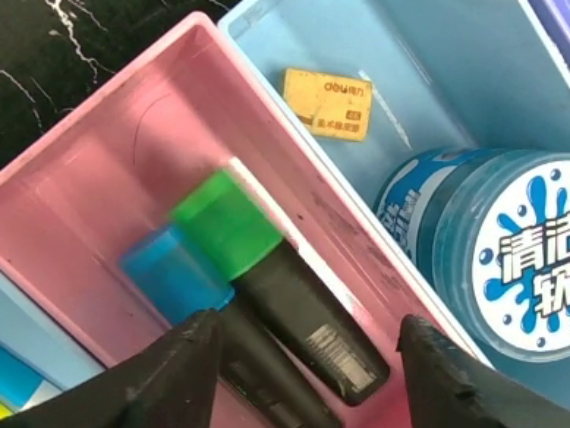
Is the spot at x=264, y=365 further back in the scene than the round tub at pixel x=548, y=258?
Yes
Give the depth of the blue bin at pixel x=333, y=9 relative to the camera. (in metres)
0.21 m
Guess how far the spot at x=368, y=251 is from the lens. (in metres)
0.17 m
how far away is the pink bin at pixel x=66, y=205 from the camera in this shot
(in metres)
0.20 m
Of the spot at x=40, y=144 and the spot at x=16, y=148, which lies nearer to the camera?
The spot at x=40, y=144
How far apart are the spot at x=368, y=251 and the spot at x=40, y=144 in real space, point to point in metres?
0.09 m
